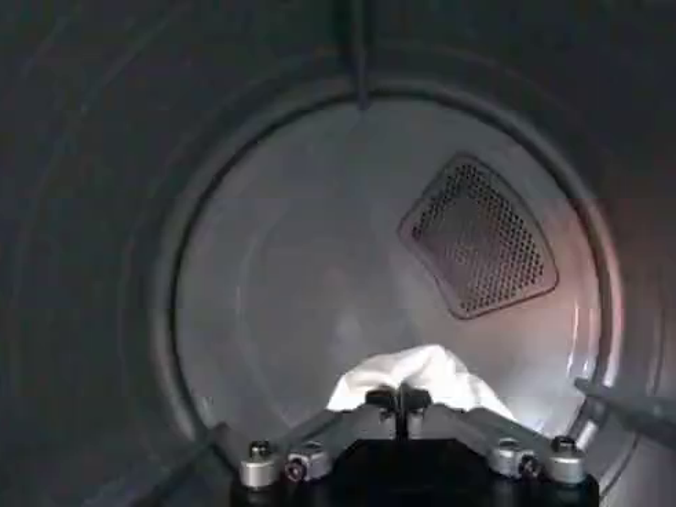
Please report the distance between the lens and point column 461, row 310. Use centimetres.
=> 67.2 centimetres.
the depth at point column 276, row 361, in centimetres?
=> 70.0 centimetres.
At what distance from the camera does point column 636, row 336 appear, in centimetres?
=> 55.8 centimetres.
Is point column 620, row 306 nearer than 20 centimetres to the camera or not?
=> No.
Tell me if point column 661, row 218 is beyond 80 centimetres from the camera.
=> No.
